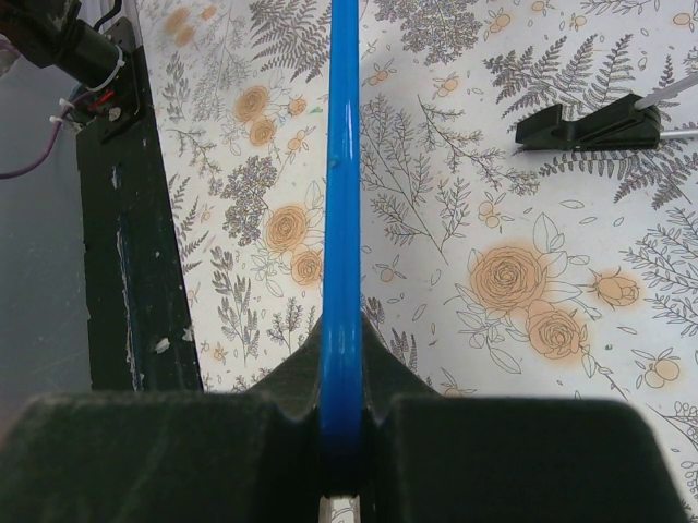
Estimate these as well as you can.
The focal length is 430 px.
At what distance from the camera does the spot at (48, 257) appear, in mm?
482 millimeters
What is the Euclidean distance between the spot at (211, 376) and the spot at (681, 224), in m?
0.318 meters
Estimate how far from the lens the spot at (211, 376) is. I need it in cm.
32.8 centimeters
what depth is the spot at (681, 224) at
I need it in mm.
223 millimeters
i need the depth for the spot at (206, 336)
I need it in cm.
34.2 centimeters
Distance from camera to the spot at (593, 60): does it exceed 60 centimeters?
no
